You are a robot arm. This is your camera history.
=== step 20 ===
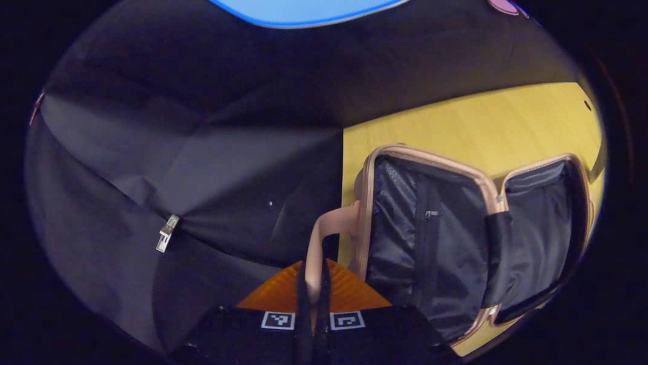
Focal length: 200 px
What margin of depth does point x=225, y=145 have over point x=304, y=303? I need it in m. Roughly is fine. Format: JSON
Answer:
{"value_m": 0.29}
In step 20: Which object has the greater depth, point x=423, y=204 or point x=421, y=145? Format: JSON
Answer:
{"value": "point x=421, y=145"}
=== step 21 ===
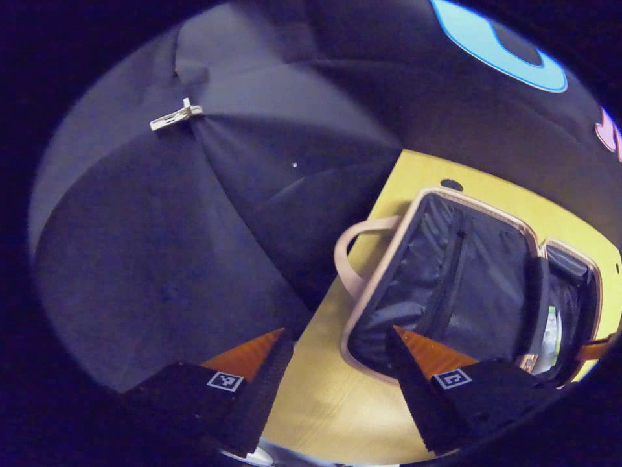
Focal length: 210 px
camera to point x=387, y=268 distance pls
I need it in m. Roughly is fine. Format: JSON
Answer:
{"value_m": 0.21}
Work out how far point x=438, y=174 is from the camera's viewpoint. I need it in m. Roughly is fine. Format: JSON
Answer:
{"value_m": 0.38}
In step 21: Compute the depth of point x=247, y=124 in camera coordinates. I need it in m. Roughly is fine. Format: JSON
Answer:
{"value_m": 0.35}
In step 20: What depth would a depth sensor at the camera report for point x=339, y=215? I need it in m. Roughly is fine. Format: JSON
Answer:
{"value_m": 0.19}
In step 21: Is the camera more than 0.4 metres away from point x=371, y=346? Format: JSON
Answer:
{"value": false}
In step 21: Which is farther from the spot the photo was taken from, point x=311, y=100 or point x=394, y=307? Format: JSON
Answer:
{"value": "point x=311, y=100"}
